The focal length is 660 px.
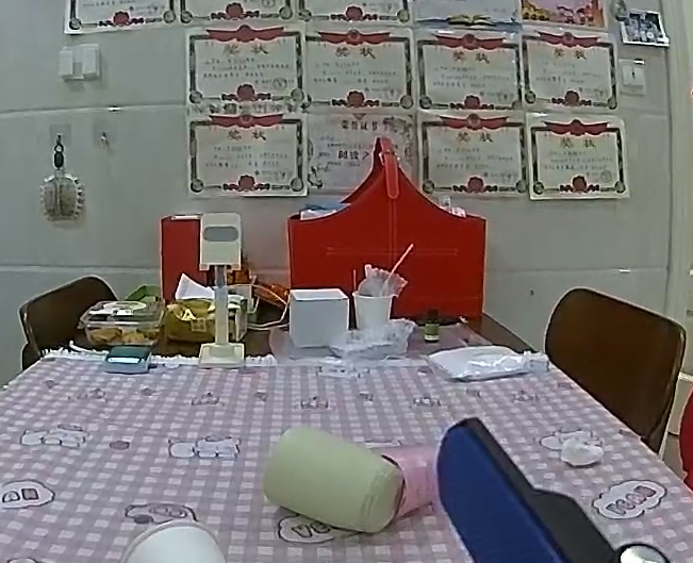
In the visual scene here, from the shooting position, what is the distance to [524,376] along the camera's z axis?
0.99m

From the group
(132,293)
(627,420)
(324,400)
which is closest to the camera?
(324,400)

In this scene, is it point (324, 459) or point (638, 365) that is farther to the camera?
point (638, 365)

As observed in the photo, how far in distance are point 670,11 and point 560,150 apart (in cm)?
53.7

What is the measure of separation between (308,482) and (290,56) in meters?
1.17

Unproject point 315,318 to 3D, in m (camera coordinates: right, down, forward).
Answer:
(-0.053, 0.064, 1.145)

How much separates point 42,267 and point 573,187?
134.2cm

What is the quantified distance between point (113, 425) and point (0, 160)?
1.04m

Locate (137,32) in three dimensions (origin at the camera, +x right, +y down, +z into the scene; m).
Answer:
(-0.480, -0.599, 1.438)

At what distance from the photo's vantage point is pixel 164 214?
1.51 meters

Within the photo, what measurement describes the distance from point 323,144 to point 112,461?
1.02m

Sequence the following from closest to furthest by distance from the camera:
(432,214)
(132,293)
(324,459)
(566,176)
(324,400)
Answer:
(324,459) < (324,400) < (432,214) < (132,293) < (566,176)

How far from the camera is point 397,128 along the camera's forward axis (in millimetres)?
1521

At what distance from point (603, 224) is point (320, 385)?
1.00 metres

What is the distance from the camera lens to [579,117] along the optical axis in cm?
155.0

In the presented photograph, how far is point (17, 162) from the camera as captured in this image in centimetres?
146.1

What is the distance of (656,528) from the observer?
0.53 metres

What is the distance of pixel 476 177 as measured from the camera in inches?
61.11

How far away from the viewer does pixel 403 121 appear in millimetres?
1519

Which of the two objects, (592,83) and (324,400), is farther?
(592,83)

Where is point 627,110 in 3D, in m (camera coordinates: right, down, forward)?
(0.749, -0.414, 1.557)

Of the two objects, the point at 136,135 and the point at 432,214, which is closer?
the point at 432,214

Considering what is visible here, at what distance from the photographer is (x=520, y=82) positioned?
1.53 meters
